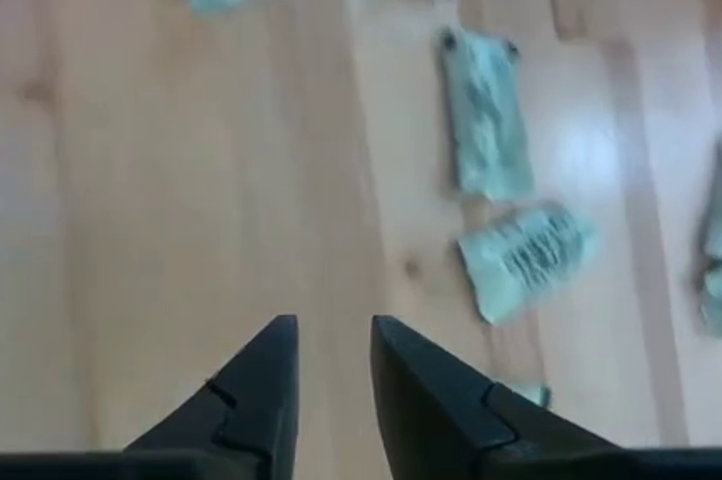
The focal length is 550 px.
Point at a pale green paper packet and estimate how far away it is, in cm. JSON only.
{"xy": [526, 254], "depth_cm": 18.5}
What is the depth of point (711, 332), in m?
0.23
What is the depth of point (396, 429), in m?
0.09
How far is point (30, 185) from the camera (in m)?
0.14
